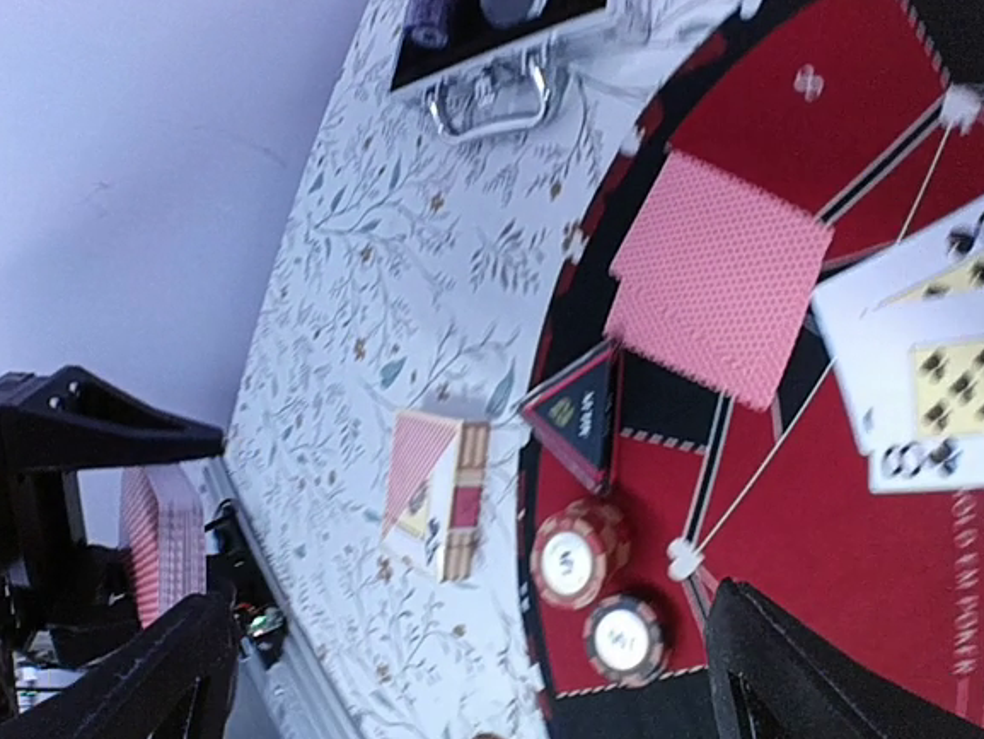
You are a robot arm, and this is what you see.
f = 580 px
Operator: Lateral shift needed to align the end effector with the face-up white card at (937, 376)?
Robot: 0.155 m to the right.
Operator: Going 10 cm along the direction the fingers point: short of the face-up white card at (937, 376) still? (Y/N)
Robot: N.
